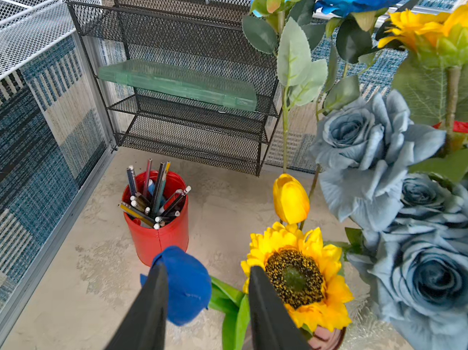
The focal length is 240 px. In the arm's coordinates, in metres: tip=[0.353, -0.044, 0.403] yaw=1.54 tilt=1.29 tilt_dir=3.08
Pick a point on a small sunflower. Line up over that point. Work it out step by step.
Small sunflower: pixel (296, 275)
Going straight down, the gripper lands at: (206, 315)
Offset right in the image ≈ 0.084 m
Offset up in the image ≈ 0.046 m
Image right, in the arm's axes = (cos(yaw), sin(yaw)) = (cos(1.54), sin(1.54)) = (0.031, 1.000)
Image up, in the arm's axes = (-sin(yaw), cos(yaw)) = (-1.000, 0.031)
Move = offset right · image right + offset up · image up = 0.084 · (0.031, 1.000) + 0.046 · (-1.000, 0.031) = (-0.043, 0.085) m
Target = tip + move = (0.353, -0.044) + (-0.043, 0.085) = (0.310, 0.041) m
Distance to move = √((-0.043)² + 0.085²) = 0.095 m
Lined up before moving (within 0.02 m)? 0.095 ≥ 0.02, so no
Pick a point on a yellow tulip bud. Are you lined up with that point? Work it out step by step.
Yellow tulip bud: pixel (291, 197)
Going straight down, the gripper lands at: (206, 315)
Offset right in the image ≈ 0.078 m
Offset up in the image ≈ 0.095 m
Image right, in the arm's axes = (cos(yaw), sin(yaw)) = (cos(1.54), sin(1.54)) = (0.031, 1.000)
Image up, in the arm's axes = (-sin(yaw), cos(yaw)) = (-1.000, 0.031)
Move = offset right · image right + offset up · image up = 0.078 · (0.031, 1.000) + 0.095 · (-1.000, 0.031) = (-0.093, 0.081) m
Target = tip + move = (0.353, -0.044) + (-0.093, 0.081) = (0.260, 0.037) m
Distance to move = √((-0.093)² + 0.081²) = 0.123 m
Lined up (within 0.02 m)? 0.123 ≥ 0.02, so no
